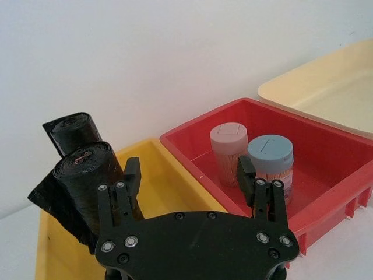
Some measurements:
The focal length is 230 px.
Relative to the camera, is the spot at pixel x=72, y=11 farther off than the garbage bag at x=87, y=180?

yes

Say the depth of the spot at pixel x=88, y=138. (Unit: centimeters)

around 24.4 cm

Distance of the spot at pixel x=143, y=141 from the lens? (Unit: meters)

around 0.369 m

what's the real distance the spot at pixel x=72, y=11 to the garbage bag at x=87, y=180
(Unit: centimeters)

around 30.6 cm

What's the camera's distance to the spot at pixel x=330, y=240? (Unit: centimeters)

around 23.9 cm

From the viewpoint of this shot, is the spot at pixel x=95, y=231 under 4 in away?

no

